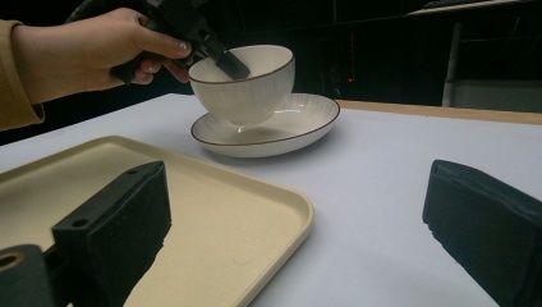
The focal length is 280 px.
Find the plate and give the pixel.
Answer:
(301, 128)

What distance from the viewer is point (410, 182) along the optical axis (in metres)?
0.23

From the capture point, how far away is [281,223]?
0.663 feet

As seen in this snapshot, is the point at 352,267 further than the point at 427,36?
No

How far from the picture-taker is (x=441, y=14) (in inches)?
35.07

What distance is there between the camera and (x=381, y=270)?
15.8 cm

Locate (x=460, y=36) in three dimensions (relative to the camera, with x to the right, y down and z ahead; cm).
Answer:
(92.2, -56.6, 133.5)

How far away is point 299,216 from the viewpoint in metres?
0.20

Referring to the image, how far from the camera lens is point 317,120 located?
0.35 meters

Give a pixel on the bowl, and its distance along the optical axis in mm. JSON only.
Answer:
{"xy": [249, 90], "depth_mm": 277}

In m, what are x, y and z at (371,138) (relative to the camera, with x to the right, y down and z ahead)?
(0.113, -0.016, 0.312)

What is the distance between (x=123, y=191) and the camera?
2.62 inches

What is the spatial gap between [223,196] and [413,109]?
0.34 meters

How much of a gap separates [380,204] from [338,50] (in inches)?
57.37

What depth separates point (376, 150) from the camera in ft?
0.94

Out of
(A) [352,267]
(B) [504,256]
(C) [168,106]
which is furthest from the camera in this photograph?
(C) [168,106]

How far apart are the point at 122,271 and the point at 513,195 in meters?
0.10

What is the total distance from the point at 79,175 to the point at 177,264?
0.22 meters

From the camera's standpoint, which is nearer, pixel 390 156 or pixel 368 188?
pixel 368 188
